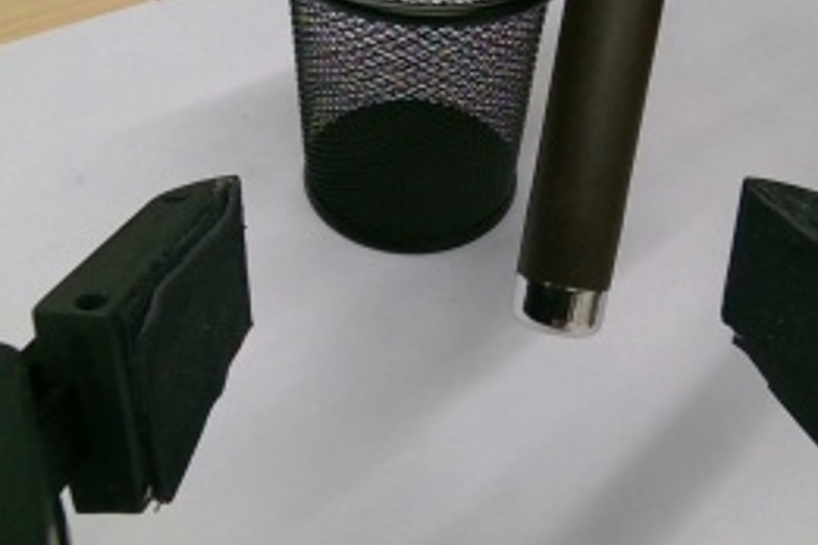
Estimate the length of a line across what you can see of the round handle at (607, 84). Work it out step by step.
True size ≈ 1.7 cm
Endpoints: (553, 75), (646, 91)
Apparent size = √((646 − 553)² + (91 − 75)²) = 94 px
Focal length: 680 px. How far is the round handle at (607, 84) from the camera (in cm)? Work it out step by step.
Depth = focal length × true size ÷ apparent size = 680 × 1.7 ÷ 94 = 12.3 cm
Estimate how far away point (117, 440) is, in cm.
7.3
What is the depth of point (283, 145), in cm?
28.2
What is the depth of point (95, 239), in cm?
24.1
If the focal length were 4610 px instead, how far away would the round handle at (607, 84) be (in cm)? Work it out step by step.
Depth = focal length × true size ÷ apparent size = 4610 × 1.7 ÷ 94 = 83.4 cm
